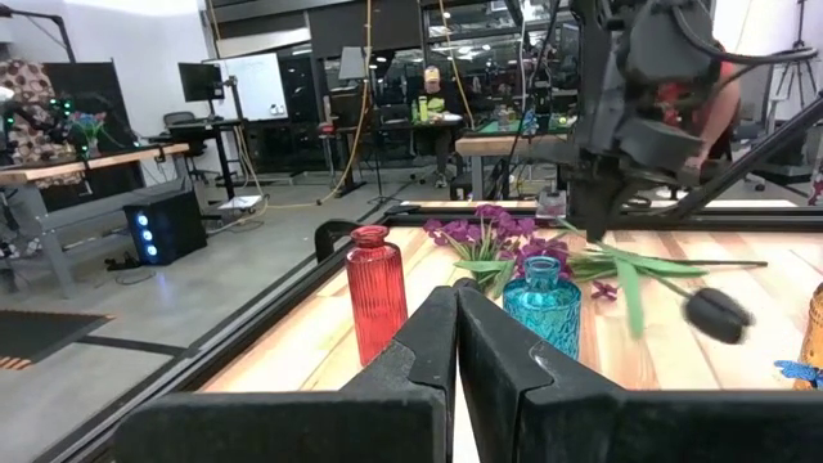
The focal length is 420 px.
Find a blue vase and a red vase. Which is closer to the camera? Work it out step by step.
Blue vase: at (542, 296), depth ≈ 33.1 cm
Red vase: at (373, 259), depth ≈ 36.9 cm
Compare the depths: 33.1 < 36.9
Closer: blue vase
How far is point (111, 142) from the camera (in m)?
3.280
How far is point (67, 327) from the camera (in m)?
2.442
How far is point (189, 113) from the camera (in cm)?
449.3
